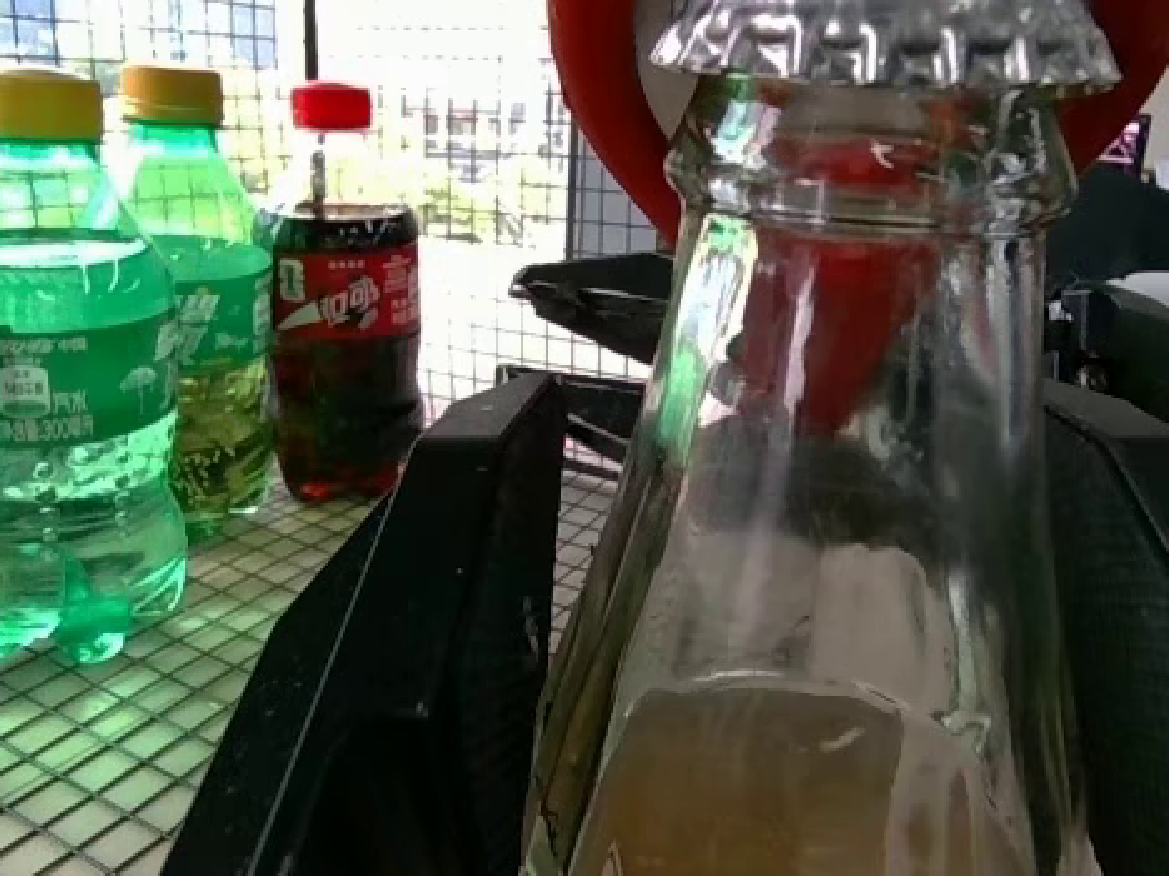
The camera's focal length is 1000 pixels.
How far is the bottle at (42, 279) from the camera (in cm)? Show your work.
Actual span: about 15.8 cm
Edge pixels: (20, 69), (83, 661)
Span in the image = sqrt((83 - 20)^2 + (661 - 69)^2) = 595 px
Distance from the camera = focal length * actual span / span in the image = 1000 * 15.8 / 595 = 26.6 cm
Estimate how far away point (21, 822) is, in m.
0.215
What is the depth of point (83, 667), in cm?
27.1
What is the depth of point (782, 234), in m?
0.075
